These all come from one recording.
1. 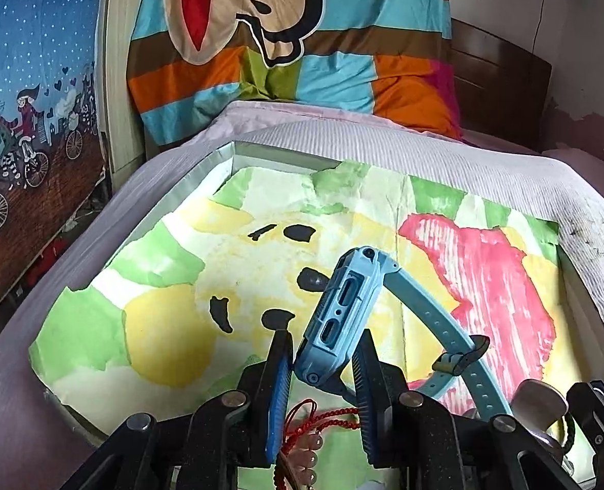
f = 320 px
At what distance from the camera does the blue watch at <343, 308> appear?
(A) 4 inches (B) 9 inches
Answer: (A) 4 inches
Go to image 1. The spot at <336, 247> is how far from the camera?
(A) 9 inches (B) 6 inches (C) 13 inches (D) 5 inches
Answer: (A) 9 inches
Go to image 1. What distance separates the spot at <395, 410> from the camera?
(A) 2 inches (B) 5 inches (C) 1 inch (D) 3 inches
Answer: (D) 3 inches
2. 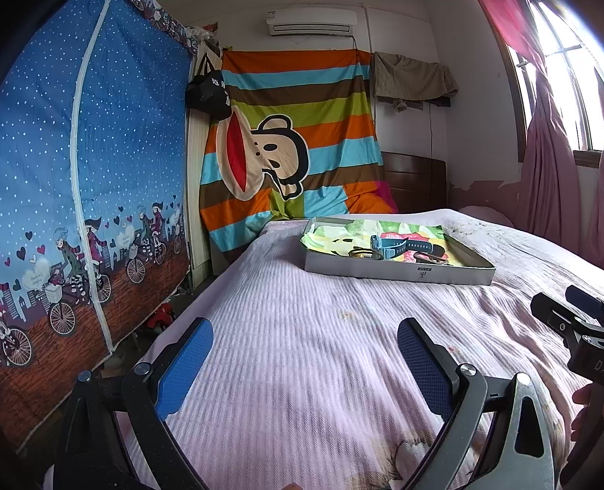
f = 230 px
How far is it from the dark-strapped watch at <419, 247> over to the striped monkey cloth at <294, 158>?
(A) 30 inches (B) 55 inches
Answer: (B) 55 inches
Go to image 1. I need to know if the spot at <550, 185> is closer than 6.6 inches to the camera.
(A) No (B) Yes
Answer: (A) No
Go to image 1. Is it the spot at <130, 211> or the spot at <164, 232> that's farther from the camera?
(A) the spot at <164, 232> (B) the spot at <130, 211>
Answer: (B) the spot at <130, 211>
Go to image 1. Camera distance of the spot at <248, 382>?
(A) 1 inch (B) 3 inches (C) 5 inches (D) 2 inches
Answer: (B) 3 inches
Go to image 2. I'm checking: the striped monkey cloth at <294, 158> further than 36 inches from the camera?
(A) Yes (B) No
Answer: (A) Yes
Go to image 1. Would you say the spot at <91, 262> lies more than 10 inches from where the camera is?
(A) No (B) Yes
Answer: (A) No
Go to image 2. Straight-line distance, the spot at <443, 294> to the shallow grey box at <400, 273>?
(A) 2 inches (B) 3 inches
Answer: (B) 3 inches
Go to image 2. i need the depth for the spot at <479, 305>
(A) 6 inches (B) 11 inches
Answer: (B) 11 inches
